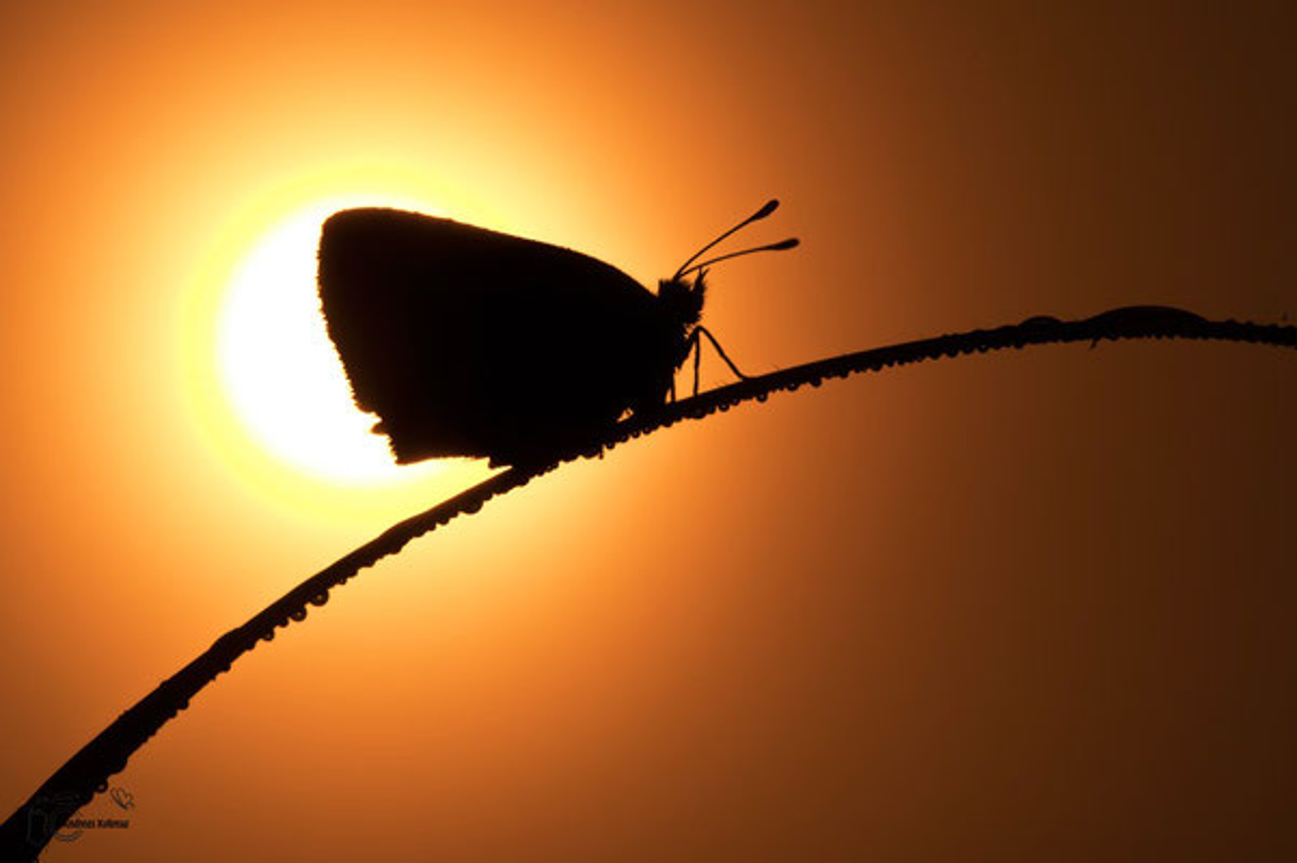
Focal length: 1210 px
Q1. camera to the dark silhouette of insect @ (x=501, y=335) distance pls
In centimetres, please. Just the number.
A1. 4.8

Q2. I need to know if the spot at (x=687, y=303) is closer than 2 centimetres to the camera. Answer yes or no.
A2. No

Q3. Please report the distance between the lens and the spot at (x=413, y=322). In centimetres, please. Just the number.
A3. 4.6

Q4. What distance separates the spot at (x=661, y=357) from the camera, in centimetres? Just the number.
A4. 5.3

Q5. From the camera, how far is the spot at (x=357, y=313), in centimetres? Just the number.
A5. 4.5

